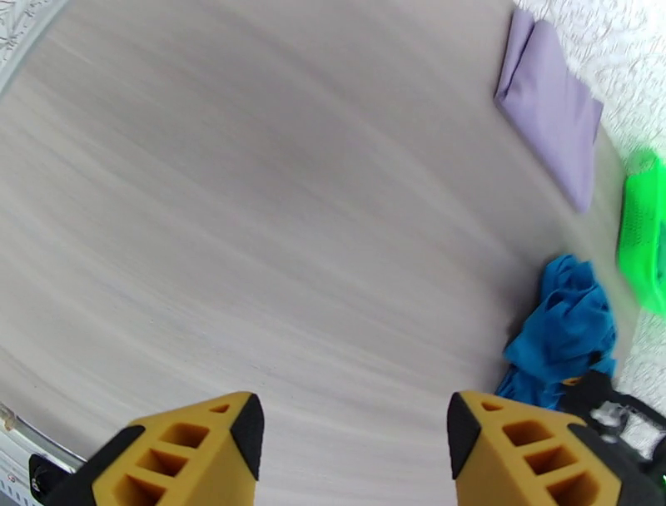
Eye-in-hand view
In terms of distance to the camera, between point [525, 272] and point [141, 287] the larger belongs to point [525, 272].
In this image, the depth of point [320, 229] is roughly 25.6 cm.
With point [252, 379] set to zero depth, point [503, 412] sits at -16.3 cm.
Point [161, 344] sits 20.7 cm from the camera.
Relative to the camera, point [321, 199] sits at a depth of 25.5 cm.
